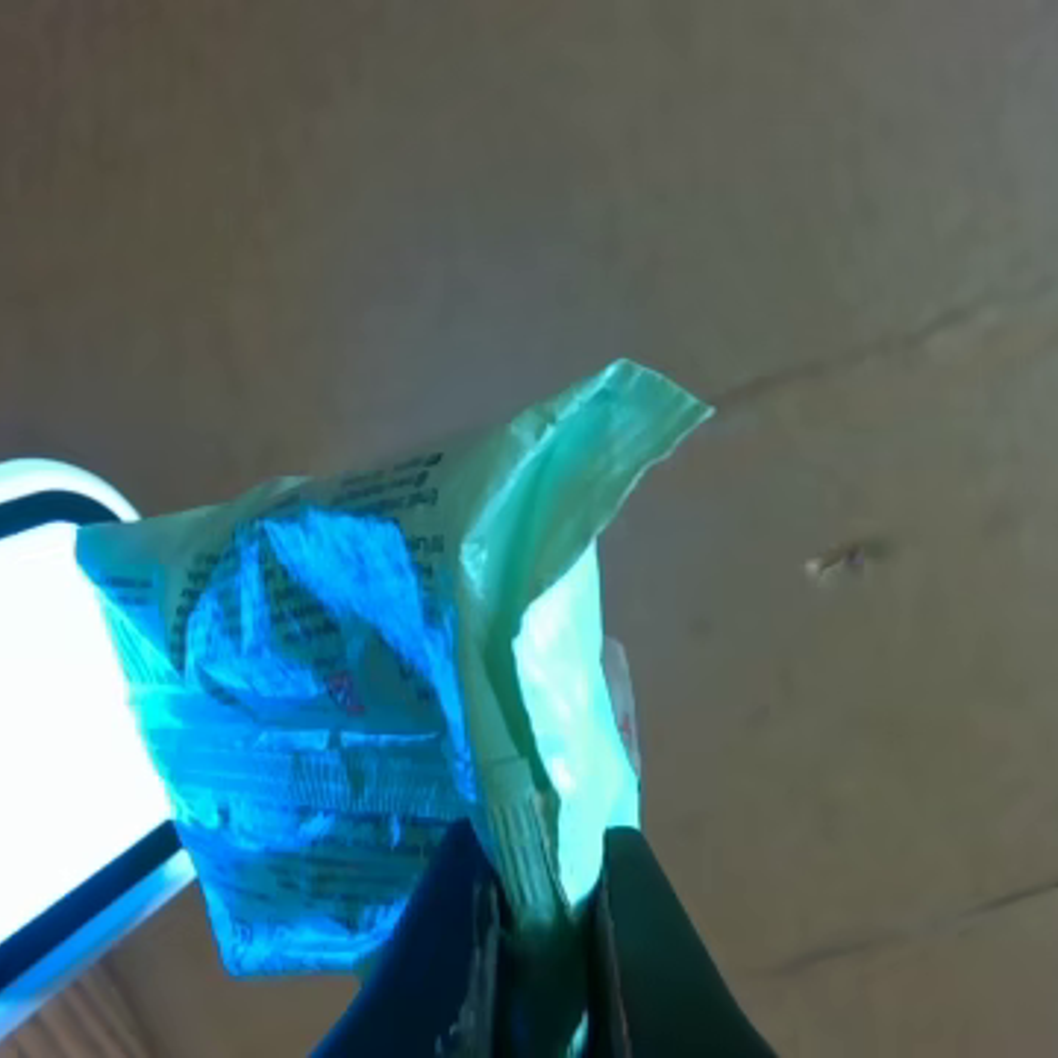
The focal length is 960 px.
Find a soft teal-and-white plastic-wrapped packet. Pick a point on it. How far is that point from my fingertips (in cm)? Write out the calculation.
Where the fingertips would meet: at (571, 875), depth ~ 9.5 cm
Soft teal-and-white plastic-wrapped packet: at (357, 615), depth ~ 10.1 cm
Forward = object depth - fingertip depth = 10.1 - 9.5 = 0.6 cm
Right of the fingertips ~ -2.3 cm
Down from the fingertips ~ -2.5 cm
Distance = sqrt(forward**2 + right**2 + down**2) = sqrt(0.6**2 + (-2.3)**2 + (-2.5)**2) = 3.4 cm
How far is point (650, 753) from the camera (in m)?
0.242
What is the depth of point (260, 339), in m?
0.237
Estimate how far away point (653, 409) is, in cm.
9.3
